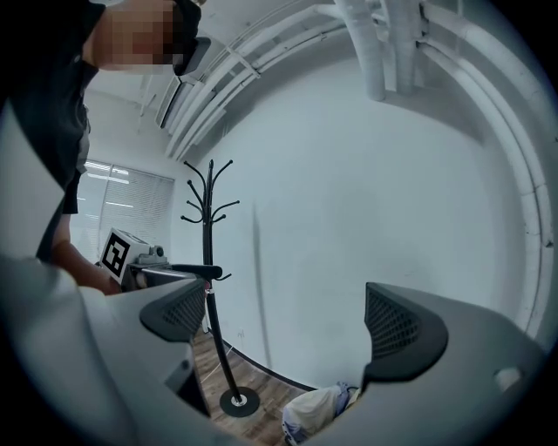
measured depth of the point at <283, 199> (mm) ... 868
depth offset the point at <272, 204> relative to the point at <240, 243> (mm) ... -173
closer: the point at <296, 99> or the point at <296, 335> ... point at <296, 335>
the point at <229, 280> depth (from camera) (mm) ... 1149
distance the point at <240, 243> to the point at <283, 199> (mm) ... 547
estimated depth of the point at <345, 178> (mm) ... 643
